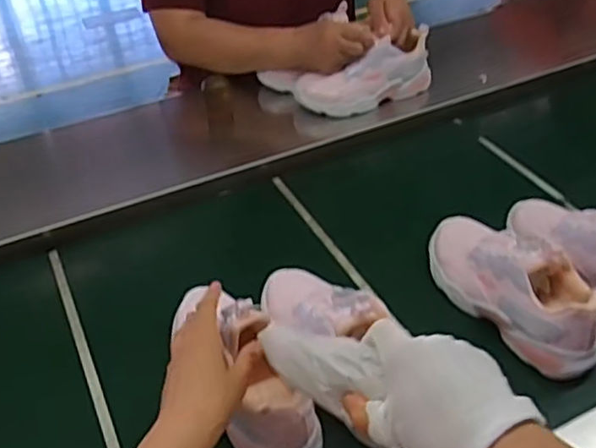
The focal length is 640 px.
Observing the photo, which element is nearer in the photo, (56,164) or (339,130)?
(339,130)

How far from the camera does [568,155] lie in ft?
3.536

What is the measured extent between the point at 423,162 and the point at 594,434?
501 mm

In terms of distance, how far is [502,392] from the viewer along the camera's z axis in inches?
15.36

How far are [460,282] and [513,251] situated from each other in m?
0.074

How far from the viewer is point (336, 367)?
1.457 feet

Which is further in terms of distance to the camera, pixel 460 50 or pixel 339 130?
pixel 460 50

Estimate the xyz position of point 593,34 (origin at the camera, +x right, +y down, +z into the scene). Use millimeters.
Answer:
(701, -449, 1542)

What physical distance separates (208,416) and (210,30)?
2.315 ft

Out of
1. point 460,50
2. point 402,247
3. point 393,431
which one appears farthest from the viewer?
point 460,50

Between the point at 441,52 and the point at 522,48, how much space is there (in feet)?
2.133

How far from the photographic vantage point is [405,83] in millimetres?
993

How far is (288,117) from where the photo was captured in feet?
3.428

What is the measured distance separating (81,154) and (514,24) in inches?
50.97

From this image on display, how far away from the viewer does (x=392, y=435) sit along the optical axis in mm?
403

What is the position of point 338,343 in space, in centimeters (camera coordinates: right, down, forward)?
(2.9, 8.5, 45.9)

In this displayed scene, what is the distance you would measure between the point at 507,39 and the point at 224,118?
106.6 cm

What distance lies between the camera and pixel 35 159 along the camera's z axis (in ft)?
6.237

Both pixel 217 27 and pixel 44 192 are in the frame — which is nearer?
pixel 217 27

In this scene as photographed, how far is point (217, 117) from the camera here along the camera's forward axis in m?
0.963

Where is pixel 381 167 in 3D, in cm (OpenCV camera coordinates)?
(12.3, -8.4, 96.0)

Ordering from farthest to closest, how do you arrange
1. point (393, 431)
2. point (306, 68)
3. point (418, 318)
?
1. point (306, 68)
2. point (418, 318)
3. point (393, 431)

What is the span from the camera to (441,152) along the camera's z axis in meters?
0.989
